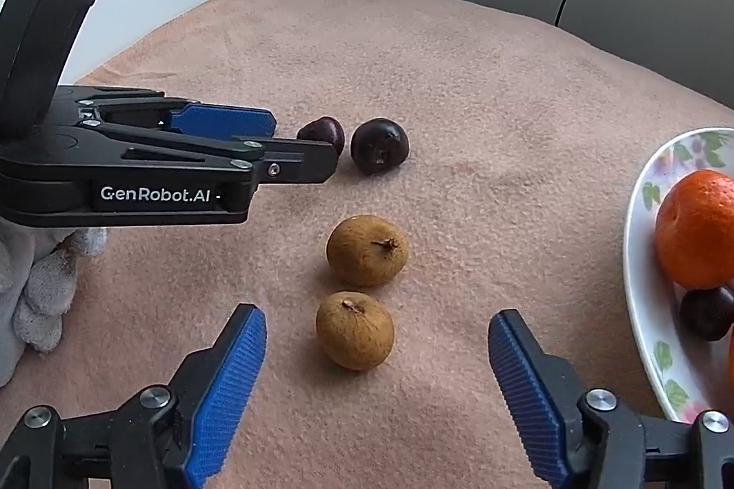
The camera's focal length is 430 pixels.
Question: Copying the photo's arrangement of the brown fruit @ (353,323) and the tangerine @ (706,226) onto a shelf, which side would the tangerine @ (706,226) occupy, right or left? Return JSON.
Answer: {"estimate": "right"}

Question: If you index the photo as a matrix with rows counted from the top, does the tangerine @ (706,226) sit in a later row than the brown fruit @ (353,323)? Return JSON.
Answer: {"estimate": "no"}

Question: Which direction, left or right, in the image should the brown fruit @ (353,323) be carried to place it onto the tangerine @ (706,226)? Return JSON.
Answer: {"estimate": "right"}

